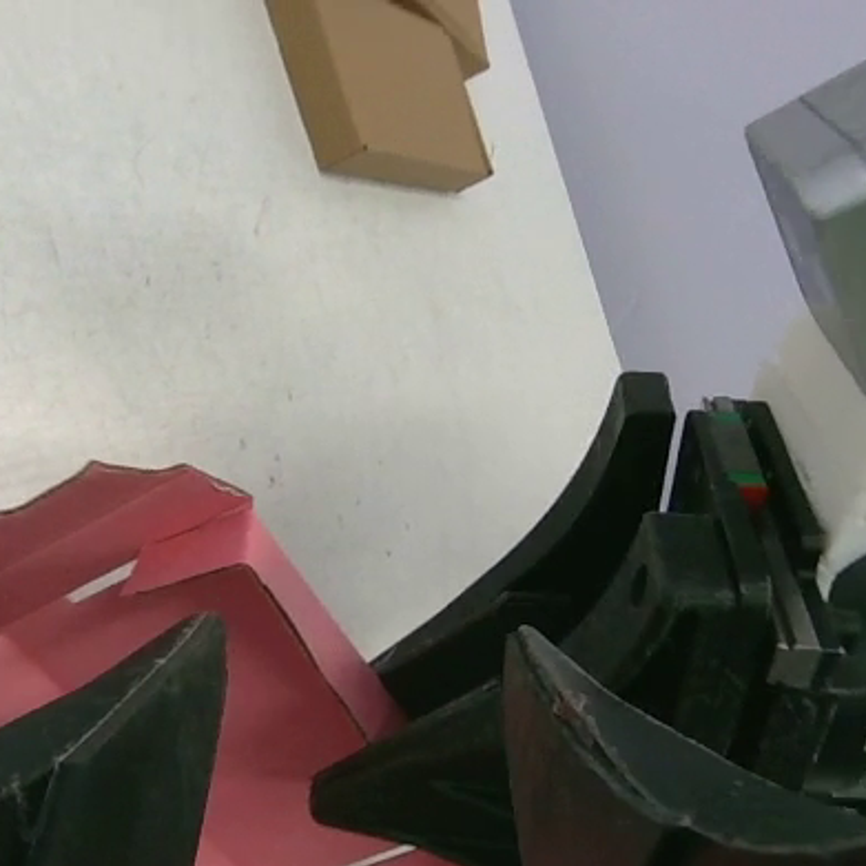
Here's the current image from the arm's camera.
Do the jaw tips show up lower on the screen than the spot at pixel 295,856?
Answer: no
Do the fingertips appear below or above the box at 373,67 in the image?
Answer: below
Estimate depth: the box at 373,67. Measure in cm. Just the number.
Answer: 40.4
